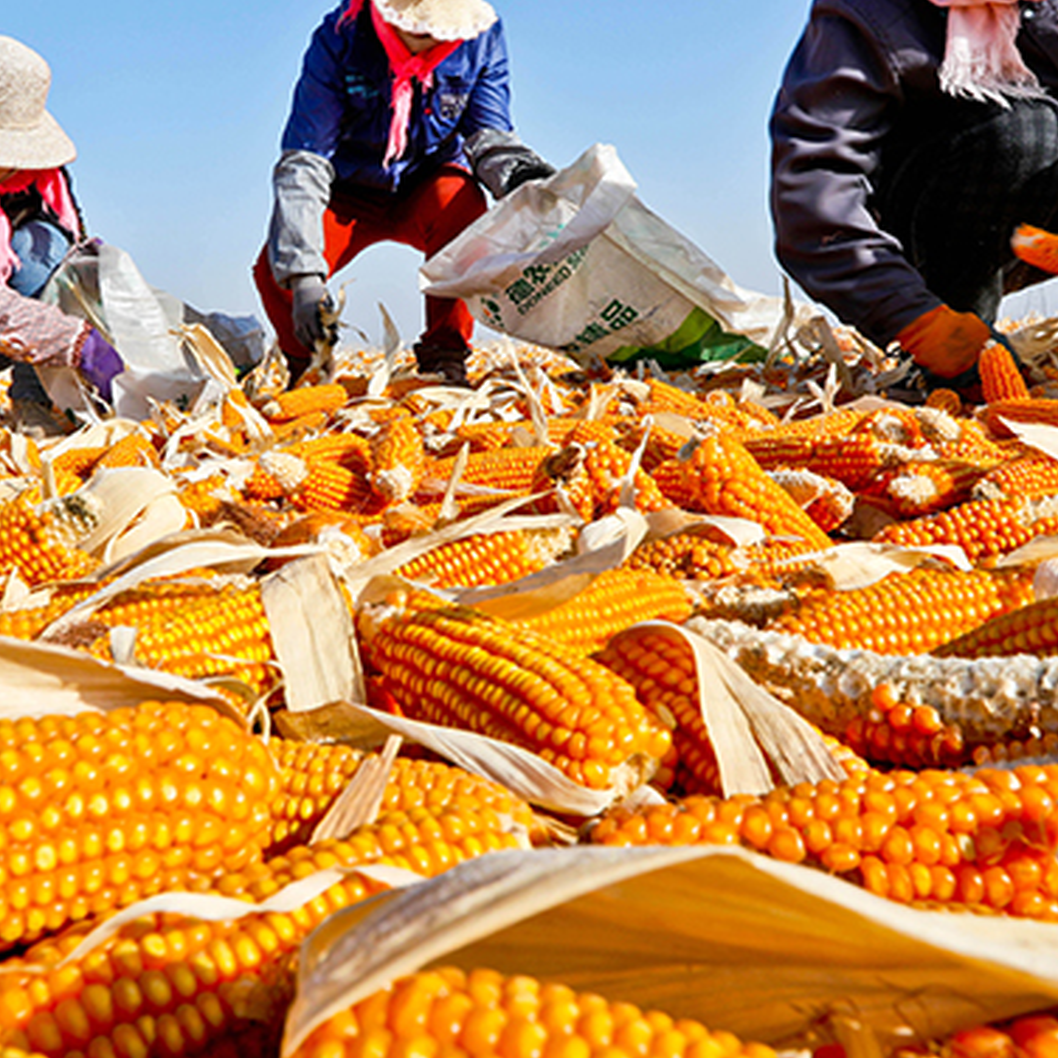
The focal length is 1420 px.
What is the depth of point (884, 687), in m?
0.791
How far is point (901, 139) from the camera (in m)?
2.118
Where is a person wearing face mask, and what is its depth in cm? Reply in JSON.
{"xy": [1000, 49], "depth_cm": 191.7}
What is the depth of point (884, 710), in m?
0.791
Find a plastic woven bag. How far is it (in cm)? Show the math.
Pixel: (597, 274)
Endpoints: (454, 240), (775, 324)
Size in pixels = √((775 − 454)² + (324 − 240)²) = 332 px
Physical size ≈ 51.1 cm
Distance from the camera = focal length × physical size / size in pixels = 1420 × 51.1 / 332 = 218.6 cm
